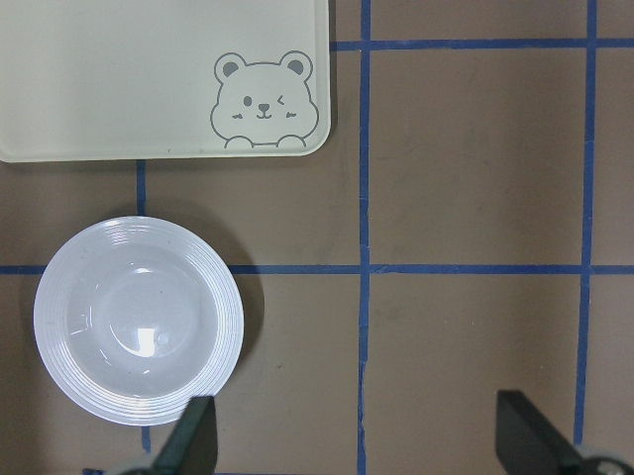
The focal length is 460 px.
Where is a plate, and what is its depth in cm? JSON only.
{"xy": [137, 314], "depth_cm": 50.8}
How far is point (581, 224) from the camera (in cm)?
49.0
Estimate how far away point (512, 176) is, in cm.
49.0
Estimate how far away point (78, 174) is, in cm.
50.7
